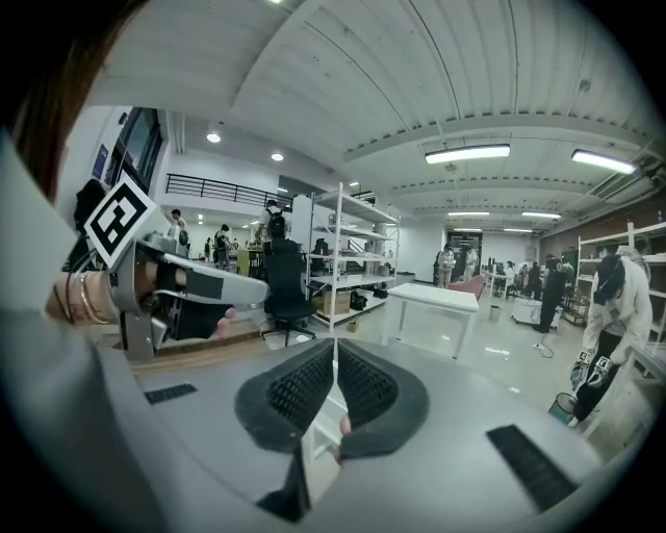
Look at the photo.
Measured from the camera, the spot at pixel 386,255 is 3.40m away.
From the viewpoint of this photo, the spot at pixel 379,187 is 3.56m away.
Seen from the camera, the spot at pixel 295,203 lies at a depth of 7.73m.
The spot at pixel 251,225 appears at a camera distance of 7.85m.
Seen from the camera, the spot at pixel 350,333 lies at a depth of 2.03m.
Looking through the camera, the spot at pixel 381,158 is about 2.67m away.
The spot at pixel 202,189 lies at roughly 5.21m from the camera.
